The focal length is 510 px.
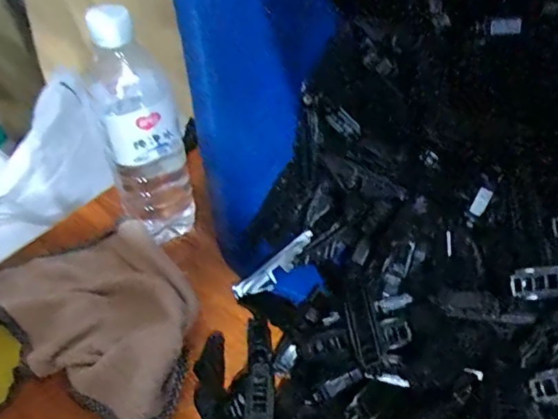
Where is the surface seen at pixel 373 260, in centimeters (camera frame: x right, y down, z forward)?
(7.6, 4.1, 41.0)

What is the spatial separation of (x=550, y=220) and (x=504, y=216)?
0.105ft

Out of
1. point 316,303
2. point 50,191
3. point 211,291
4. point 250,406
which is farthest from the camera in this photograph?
point 50,191

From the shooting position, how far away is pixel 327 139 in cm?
45.3

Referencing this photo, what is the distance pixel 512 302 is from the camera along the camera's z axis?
0.341 m

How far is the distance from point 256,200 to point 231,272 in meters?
0.072

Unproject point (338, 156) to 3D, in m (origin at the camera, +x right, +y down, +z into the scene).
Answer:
(0.052, -0.046, 0.448)

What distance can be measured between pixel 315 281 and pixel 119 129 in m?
0.199

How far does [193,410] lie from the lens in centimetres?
37.9

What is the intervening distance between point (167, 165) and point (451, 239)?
24.1 centimetres

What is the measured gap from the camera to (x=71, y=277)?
0.455m

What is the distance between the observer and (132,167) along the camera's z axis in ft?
1.388

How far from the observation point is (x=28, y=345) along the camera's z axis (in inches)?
15.81

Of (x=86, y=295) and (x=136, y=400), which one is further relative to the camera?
(x=86, y=295)

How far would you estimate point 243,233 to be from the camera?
462 mm

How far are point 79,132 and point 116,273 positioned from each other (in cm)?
33.9

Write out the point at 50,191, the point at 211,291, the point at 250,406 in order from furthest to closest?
the point at 50,191, the point at 211,291, the point at 250,406

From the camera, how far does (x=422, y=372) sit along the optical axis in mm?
328

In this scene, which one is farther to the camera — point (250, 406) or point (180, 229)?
point (180, 229)

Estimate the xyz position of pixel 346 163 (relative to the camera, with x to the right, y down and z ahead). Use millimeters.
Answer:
(59, -39, 444)

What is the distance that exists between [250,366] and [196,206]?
0.169 meters

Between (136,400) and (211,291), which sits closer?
(136,400)

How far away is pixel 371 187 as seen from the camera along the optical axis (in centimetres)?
43.0
